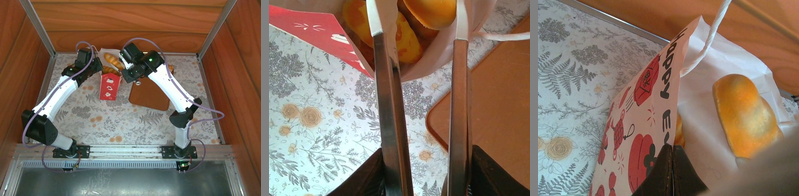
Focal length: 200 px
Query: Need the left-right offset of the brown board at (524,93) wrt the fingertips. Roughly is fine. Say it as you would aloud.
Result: right: eight inches
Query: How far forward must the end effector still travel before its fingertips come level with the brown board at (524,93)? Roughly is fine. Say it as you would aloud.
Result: eleven inches
